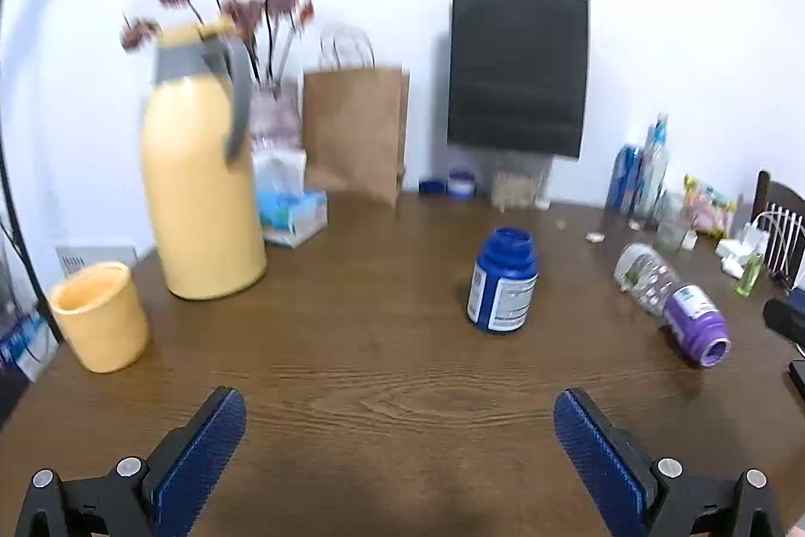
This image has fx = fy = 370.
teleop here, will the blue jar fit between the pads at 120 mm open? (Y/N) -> Y
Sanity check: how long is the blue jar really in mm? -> I'd say 106 mm.
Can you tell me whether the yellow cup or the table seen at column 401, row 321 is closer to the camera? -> The yellow cup is the nearer one.
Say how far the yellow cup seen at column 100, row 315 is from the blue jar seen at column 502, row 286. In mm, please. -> Roughly 373 mm.
